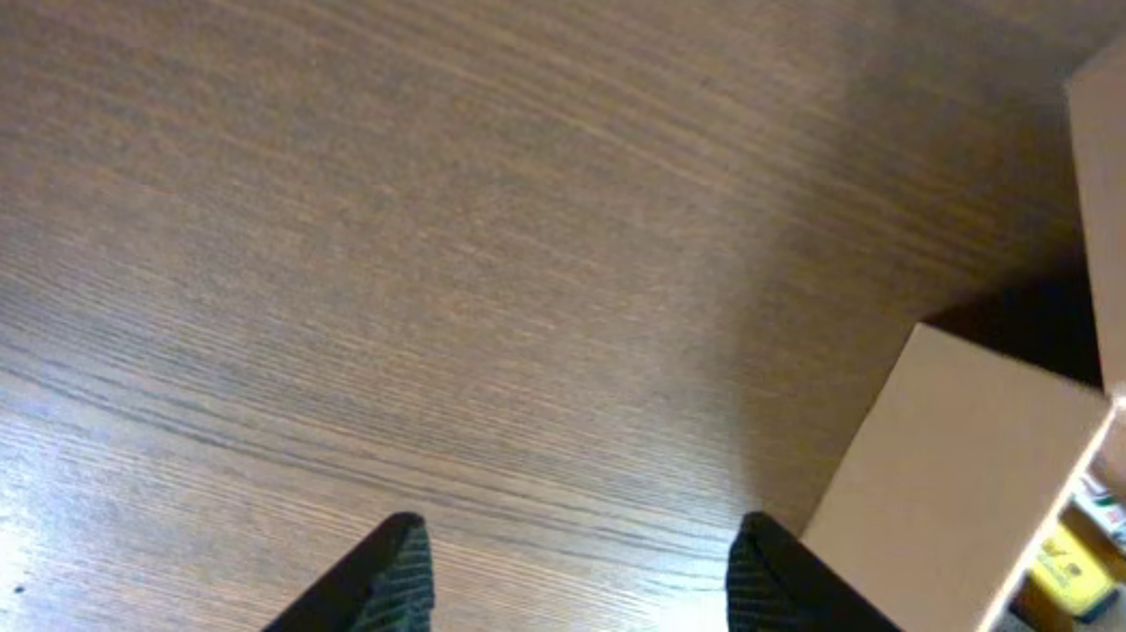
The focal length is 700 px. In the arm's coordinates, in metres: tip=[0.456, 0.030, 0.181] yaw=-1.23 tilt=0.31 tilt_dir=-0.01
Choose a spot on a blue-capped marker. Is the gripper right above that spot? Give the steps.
Blue-capped marker: at (1094, 499)
Where the gripper would land: (538, 307)
Gap right in the picture: about 0.250 m
Gap up in the picture: about -0.089 m
Picture right, in the arm's axes = (cos(yaw), sin(yaw)) = (cos(-1.23), sin(-1.23)) = (0.334, -0.942)
Picture up, in the arm's axes = (-sin(yaw), cos(yaw)) = (0.942, 0.334)
Move = gap right * picture right + gap up * picture up = 0.250 * (0.334, -0.942) + (-0.089) * (0.942, 0.334) = (0.000, -0.265) m
New position = tip + move = (0.456, 0.030) + (0.000, -0.265) = (0.456, -0.235) m
Length of the move = sqrt(0.000^2 + (-0.265)^2) = 0.265 m
Lined up (within 0.02 m)? 0.265 >= 0.02, so no
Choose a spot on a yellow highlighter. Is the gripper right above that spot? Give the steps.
Yellow highlighter: at (1071, 575)
Where the gripper would land: (538, 307)
Gap right in the picture: about 0.232 m
Gap up in the picture: about -0.117 m
Picture right, in the arm's axes = (cos(yaw), sin(yaw)) = (cos(-1.23), sin(-1.23)) = (0.334, -0.942)
Picture up, in the arm's axes = (-sin(yaw), cos(yaw)) = (0.942, 0.334)
Move = gap right * picture right + gap up * picture up = 0.232 * (0.334, -0.942) + (-0.117) * (0.942, 0.334) = (-0.033, -0.258) m
New position = tip + move = (0.456, 0.030) + (-0.033, -0.258) = (0.423, -0.228) m
Length of the move = sqrt((-0.033)^2 + (-0.258)^2) = 0.260 m
Lined up (within 0.02 m)? 0.260 >= 0.02, so no
